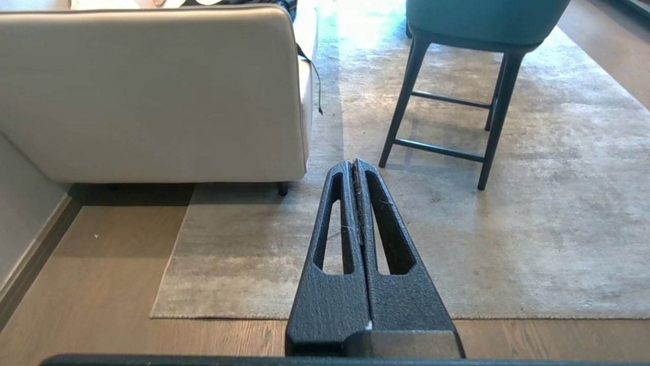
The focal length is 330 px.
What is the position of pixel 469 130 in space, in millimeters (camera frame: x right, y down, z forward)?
(622, -238, 1410)

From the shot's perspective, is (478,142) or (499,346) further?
(478,142)

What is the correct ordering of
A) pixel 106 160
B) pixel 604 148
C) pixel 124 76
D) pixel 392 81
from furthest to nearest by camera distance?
pixel 392 81
pixel 604 148
pixel 106 160
pixel 124 76

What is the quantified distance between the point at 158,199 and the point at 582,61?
2227mm

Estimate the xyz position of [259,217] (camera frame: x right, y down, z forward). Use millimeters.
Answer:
(-228, 109, 1135)

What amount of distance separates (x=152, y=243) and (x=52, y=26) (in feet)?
2.161

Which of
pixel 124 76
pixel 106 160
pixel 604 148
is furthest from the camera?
pixel 604 148

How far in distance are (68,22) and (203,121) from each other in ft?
1.097

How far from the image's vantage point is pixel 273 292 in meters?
0.957

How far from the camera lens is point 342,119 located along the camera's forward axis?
147.6 centimetres

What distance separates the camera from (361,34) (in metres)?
2.023

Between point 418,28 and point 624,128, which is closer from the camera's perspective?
point 418,28

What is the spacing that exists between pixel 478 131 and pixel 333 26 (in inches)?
48.04

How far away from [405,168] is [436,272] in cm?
44.0

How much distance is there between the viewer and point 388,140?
1205 millimetres

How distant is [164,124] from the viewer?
34.77 inches

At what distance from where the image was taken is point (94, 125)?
887mm

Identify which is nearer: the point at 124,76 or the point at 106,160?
the point at 124,76

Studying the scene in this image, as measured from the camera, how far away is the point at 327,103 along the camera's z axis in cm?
155.3

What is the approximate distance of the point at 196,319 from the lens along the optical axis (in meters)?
0.919

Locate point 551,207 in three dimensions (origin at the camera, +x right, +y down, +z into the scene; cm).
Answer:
(79.1, 7.4, 113.8)

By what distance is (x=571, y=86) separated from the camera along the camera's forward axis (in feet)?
5.323

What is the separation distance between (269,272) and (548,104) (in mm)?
1478
